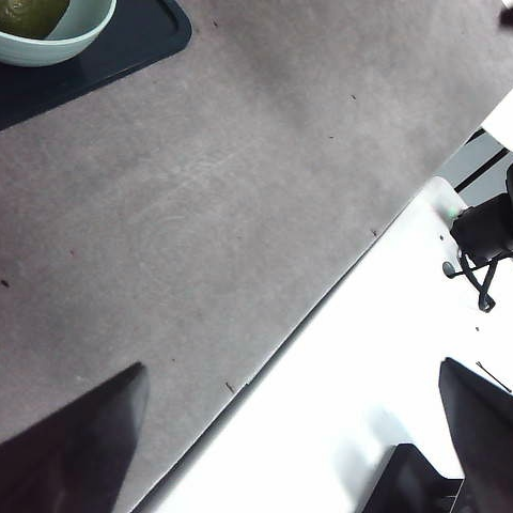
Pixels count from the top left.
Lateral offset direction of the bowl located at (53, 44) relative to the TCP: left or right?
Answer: left
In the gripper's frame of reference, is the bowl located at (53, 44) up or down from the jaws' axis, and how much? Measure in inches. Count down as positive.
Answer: -3.5
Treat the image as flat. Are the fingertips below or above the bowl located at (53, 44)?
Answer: below
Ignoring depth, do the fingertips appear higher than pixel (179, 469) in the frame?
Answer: yes
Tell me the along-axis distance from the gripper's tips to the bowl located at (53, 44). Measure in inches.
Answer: 8.7
